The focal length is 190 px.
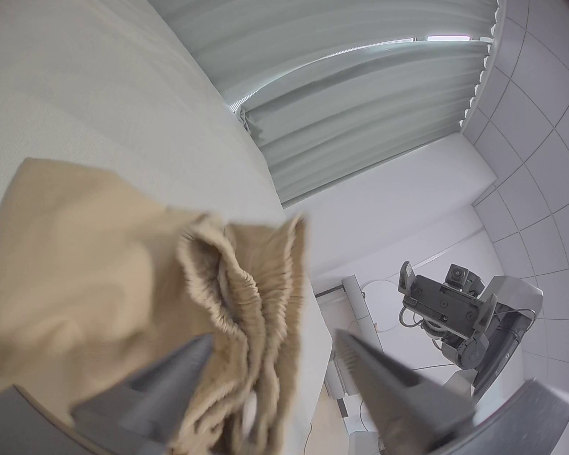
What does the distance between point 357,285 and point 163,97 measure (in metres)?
2.322

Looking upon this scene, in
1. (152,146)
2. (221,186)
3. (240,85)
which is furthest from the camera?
(240,85)

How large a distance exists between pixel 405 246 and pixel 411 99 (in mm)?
1811

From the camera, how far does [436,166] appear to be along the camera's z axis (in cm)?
187.7

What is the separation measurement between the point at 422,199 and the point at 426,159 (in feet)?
1.721

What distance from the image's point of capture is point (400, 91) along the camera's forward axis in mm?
1211

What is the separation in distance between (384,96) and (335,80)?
1.633 feet

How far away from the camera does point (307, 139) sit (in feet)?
4.974

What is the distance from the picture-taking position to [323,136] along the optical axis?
4.994 feet

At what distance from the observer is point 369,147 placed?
1761mm

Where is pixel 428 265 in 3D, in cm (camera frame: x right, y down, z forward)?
(199.2, 49.3, 222.2)

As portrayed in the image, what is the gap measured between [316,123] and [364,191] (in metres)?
1.005

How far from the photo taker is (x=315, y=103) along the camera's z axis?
3.910ft

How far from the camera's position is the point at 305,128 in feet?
4.617

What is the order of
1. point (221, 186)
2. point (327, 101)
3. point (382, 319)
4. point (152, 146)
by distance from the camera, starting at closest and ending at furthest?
point (152, 146) → point (221, 186) → point (327, 101) → point (382, 319)

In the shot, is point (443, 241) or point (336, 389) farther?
point (443, 241)

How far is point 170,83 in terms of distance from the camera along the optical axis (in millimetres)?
328

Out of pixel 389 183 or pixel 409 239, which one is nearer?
pixel 389 183

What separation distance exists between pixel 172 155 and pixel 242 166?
41.7 centimetres

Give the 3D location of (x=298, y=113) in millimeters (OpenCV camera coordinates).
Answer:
(109, -819, 1236)

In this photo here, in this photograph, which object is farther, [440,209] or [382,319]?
[382,319]

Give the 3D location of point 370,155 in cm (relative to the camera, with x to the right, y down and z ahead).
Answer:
(91.9, -77.5, 186.7)

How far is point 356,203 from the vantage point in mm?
2038
